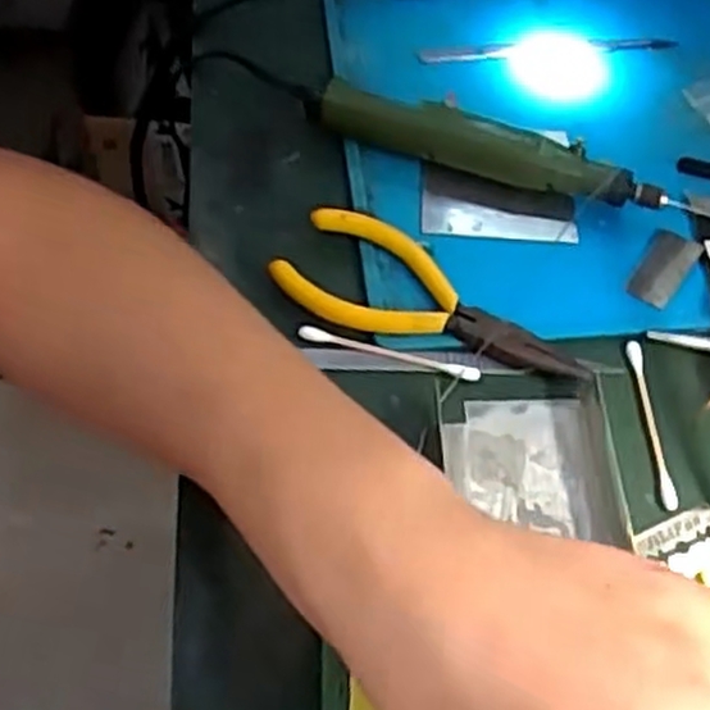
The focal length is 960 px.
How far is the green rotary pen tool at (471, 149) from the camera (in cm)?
42.5
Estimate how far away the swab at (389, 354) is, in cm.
37.2
